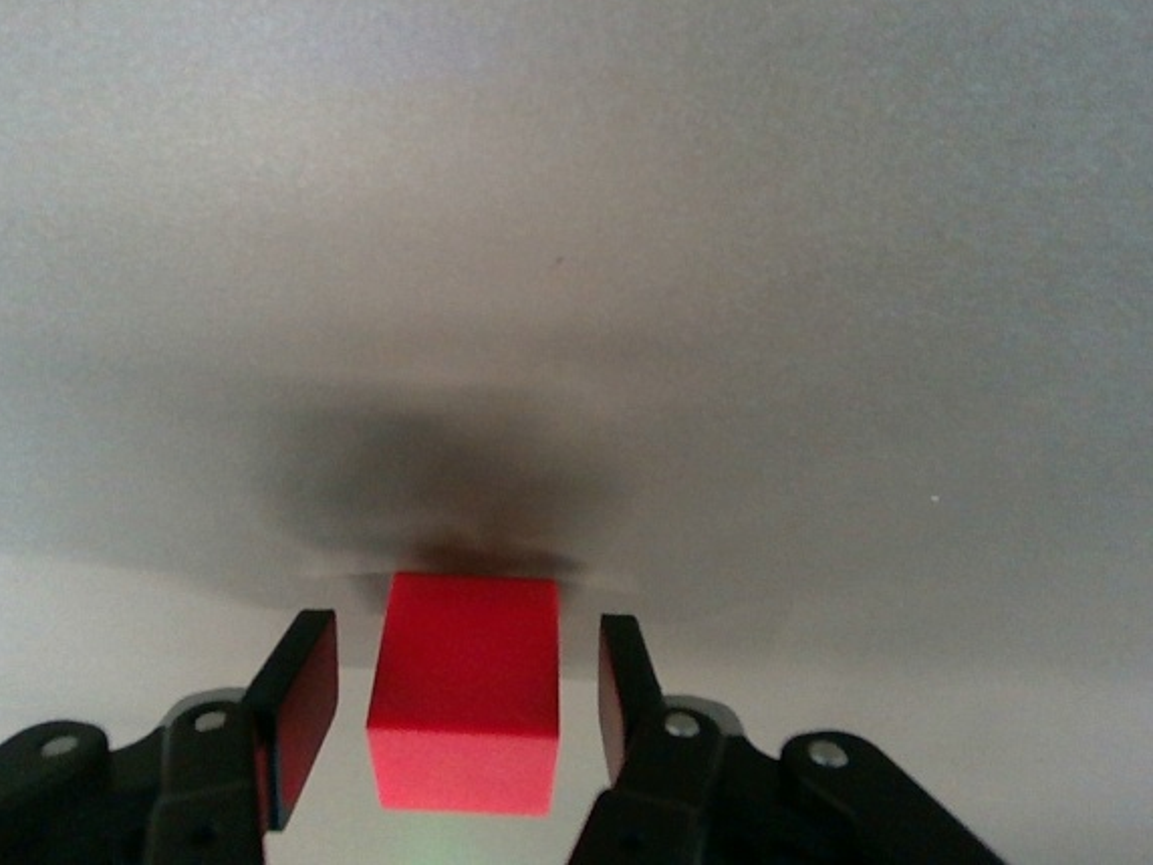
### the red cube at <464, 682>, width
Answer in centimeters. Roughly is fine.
around 3 centimeters

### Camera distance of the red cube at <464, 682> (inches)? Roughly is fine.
around 6 inches

